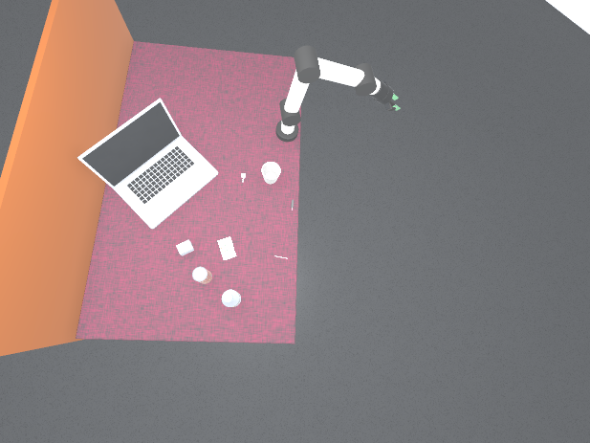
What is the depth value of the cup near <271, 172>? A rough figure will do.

Roughly 1.4 m

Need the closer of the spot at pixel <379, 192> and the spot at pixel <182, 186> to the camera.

The spot at pixel <182, 186>

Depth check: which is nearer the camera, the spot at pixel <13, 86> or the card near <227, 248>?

The card near <227, 248>

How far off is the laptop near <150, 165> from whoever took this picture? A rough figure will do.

Roughly 1.3 m

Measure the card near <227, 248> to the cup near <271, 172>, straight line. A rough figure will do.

Roughly 0.4 m

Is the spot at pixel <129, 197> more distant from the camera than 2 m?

No

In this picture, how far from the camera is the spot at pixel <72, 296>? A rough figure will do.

Roughly 1.1 m

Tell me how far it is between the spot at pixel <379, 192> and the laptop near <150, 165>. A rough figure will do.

Roughly 1.4 m

